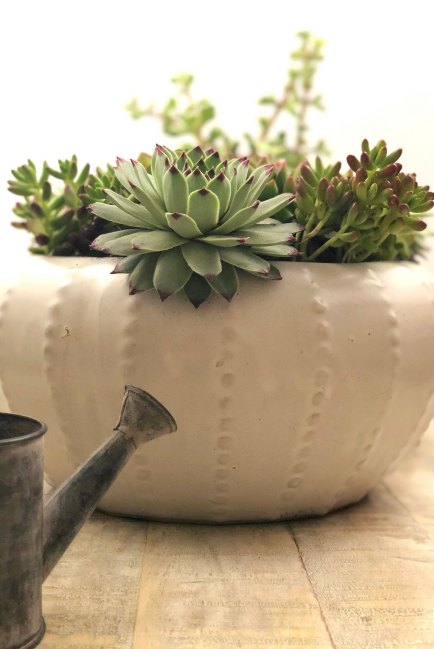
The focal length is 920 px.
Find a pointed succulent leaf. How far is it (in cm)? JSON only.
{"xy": [130, 206], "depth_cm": 44.0}
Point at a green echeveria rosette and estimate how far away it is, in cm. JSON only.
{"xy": [194, 224], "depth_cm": 42.2}
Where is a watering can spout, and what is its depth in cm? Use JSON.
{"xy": [101, 471], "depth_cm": 38.8}
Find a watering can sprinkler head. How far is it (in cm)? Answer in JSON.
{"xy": [143, 417], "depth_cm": 39.8}
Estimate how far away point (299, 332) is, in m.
0.436
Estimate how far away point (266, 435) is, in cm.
44.3
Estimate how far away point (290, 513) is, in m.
0.483
